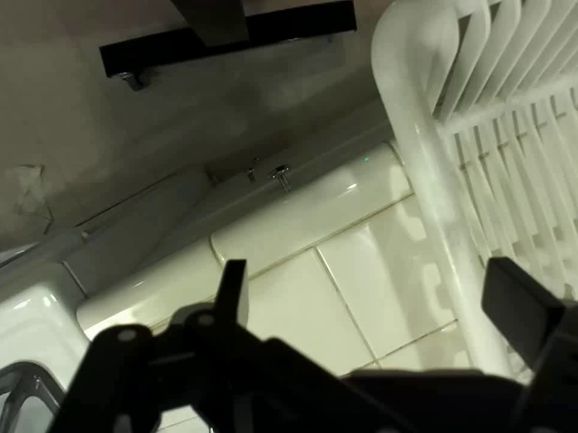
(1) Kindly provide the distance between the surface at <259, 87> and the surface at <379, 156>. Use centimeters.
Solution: 89.9 centimeters
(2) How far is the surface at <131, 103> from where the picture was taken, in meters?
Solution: 1.169 meters
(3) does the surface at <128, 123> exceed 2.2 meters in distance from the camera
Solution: No
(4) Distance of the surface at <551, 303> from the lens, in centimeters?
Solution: 12.6 centimeters
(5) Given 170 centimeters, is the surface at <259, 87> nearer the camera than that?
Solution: Yes
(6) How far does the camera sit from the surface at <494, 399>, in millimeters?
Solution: 89 millimeters
